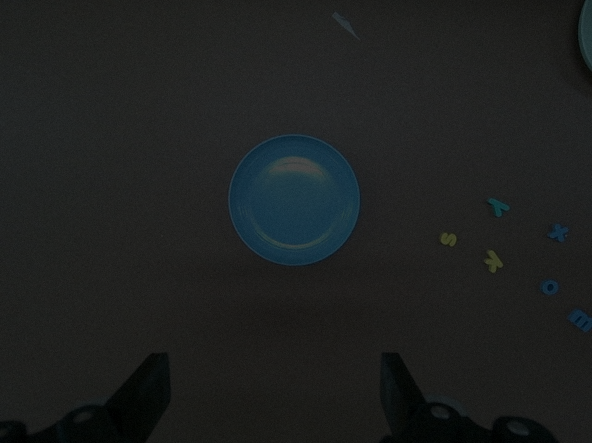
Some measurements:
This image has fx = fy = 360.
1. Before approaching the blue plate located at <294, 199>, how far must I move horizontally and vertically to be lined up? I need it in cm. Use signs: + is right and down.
[+0.3, -6.7]
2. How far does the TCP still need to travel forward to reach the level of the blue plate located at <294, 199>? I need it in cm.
39.8
